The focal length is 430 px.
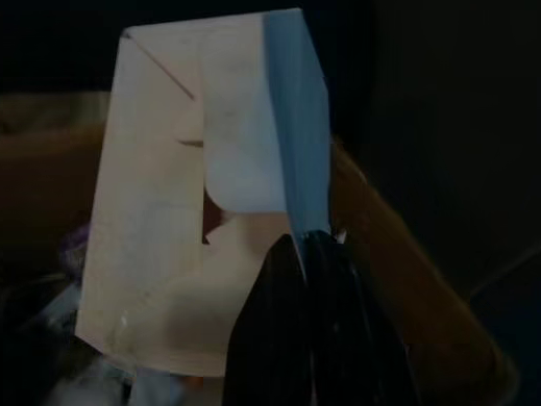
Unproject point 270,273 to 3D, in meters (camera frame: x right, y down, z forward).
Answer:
(0.000, 0.014, 0.087)

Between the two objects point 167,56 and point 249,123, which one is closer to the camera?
point 249,123

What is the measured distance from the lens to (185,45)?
0.482 feet

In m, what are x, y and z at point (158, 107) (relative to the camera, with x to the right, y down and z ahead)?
(-0.039, -0.034, 0.150)

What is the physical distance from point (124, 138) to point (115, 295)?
0.182 feet

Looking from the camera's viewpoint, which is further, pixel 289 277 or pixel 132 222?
pixel 132 222

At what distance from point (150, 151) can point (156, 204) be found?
21mm

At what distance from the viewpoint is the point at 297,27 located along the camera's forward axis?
0.13m

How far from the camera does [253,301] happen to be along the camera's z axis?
83 mm

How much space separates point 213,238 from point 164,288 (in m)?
0.02

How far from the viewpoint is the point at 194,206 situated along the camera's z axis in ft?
0.44

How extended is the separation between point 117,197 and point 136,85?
0.138 feet

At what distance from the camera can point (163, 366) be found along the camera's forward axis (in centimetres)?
12.9

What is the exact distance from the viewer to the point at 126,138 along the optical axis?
0.501ft

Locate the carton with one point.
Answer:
[198, 174]

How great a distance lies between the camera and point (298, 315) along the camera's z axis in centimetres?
7.9

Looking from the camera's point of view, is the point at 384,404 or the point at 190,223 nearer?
the point at 384,404

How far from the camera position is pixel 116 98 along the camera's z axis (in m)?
0.16
